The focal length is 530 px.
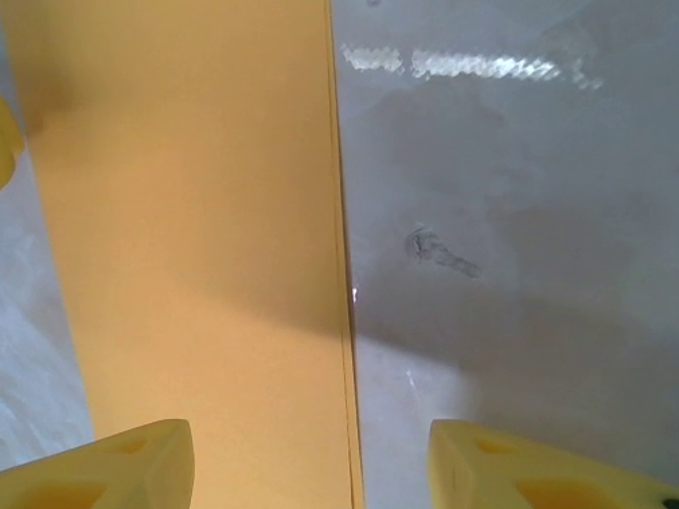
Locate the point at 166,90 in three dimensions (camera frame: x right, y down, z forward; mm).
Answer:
(-37, -35, 111)

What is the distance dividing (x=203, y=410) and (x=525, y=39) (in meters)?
0.11

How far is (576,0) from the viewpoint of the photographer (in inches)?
2.83

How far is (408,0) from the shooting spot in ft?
0.27

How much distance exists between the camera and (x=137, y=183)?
0.12 meters

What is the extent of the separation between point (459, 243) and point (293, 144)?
36 millimetres

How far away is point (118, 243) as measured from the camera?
0.439ft

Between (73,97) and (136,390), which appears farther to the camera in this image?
(136,390)

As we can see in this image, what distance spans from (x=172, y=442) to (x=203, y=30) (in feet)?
0.25

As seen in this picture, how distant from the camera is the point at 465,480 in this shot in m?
0.07

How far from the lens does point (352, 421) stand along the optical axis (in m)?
0.11

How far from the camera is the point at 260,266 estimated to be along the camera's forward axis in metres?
0.11

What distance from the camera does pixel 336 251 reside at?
0.10 metres

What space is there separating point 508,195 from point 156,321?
3.71 inches

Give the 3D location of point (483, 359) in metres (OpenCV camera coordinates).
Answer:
(0.025, 0.018, 0.095)

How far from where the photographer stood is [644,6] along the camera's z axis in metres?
0.07

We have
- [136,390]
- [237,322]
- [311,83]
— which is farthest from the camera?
[136,390]

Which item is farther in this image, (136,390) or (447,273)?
(136,390)

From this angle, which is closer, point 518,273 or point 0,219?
point 518,273

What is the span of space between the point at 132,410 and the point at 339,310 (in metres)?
0.09

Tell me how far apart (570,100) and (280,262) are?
0.06 metres

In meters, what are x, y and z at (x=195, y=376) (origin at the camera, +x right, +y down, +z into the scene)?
(-0.037, 0.031, 0.135)

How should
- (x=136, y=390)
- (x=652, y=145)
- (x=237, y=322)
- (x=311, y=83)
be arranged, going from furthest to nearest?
(x=136, y=390), (x=237, y=322), (x=311, y=83), (x=652, y=145)
